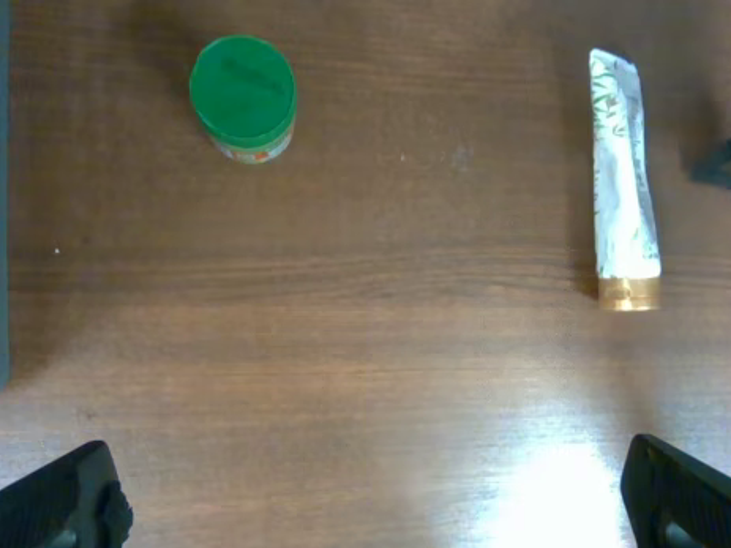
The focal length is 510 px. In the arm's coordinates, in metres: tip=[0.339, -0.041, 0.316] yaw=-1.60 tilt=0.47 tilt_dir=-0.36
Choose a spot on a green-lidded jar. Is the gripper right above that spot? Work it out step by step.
Green-lidded jar: at (240, 78)
Going straight down, the gripper lands at: (306, 321)
Gap right in the picture: about -0.046 m
Gap up in the picture: about 0.161 m
Picture right, in the arm's axes = (cos(yaw), sin(yaw)) = (cos(-1.60), sin(-1.60)) = (-0.029, -1.000)
Picture up, in the arm's axes = (-sin(yaw), cos(yaw)) = (1.000, -0.029)
Move = gap right * picture right + gap up * picture up = -0.046 * (-0.029, -1.000) + 0.161 * (1.000, -0.029) = (0.162, 0.041) m
Goal = tip + move = (0.339, -0.041) + (0.162, 0.041) = (0.501, 0.000) m
Length of the move = sqrt(0.162^2 + 0.041^2) = 0.167 m
Lined up (within 0.02 m)? 0.167 >= 0.02, so no
